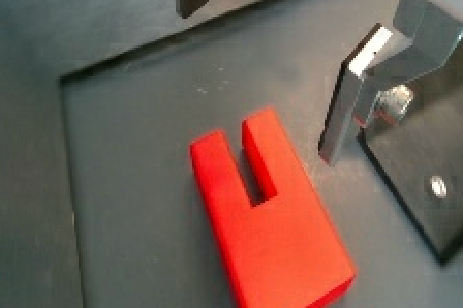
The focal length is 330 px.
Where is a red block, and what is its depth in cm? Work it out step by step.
Location: (284, 259)
Edge pixels: (220, 247), (316, 199)
Size in pixels = √((316 − 220)² + (247 − 199)²) = 107 px
True size ≈ 6.2 cm
Distance = focal length × true size ÷ size in pixels = 330 × 6.2 ÷ 107 = 19.1 cm
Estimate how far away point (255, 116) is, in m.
0.229
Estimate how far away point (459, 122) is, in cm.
24.8
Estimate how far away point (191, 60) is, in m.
0.291
